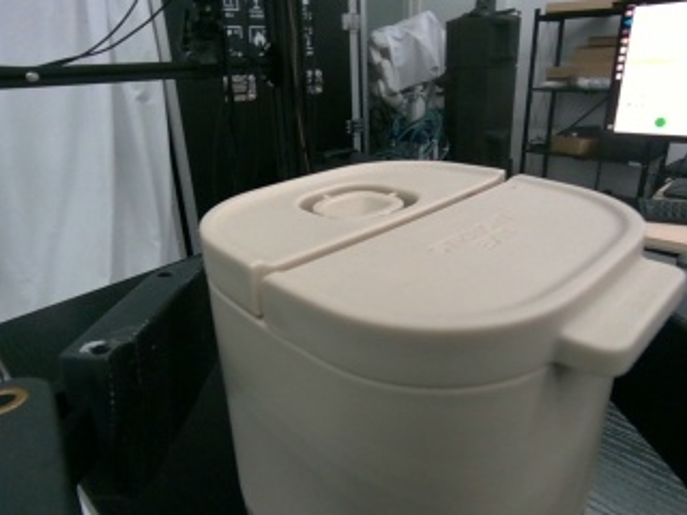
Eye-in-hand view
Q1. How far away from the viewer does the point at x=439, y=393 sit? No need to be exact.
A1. 4cm

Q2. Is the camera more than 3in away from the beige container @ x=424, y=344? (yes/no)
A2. No

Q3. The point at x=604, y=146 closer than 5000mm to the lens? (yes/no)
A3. Yes

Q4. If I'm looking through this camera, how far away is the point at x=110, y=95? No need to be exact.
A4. 159cm

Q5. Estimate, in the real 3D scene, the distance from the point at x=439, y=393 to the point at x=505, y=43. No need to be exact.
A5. 243cm

